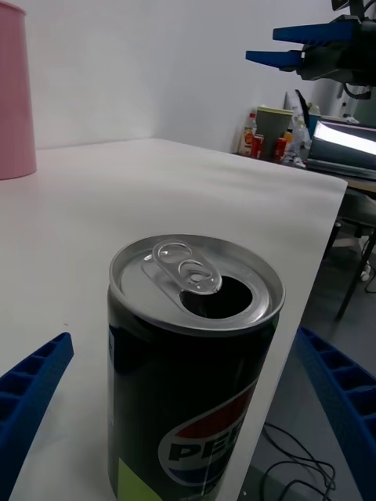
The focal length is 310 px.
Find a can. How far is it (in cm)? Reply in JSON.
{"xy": [192, 360], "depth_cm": 7.5}
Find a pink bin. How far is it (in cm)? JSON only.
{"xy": [16, 95], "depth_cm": 44.0}
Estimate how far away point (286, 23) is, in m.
1.632
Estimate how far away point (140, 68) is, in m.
0.844
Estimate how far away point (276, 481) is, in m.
0.875
